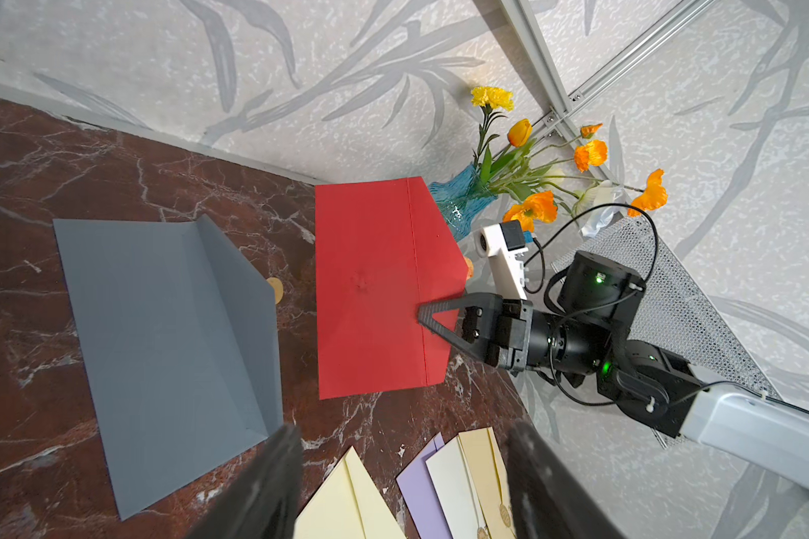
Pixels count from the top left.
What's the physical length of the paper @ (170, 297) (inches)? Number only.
8.6
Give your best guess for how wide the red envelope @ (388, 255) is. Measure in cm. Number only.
15.2
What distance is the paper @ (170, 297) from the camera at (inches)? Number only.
12.3
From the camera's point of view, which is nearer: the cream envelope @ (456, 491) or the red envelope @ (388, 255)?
red envelope
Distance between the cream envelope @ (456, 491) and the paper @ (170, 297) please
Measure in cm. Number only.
40.4
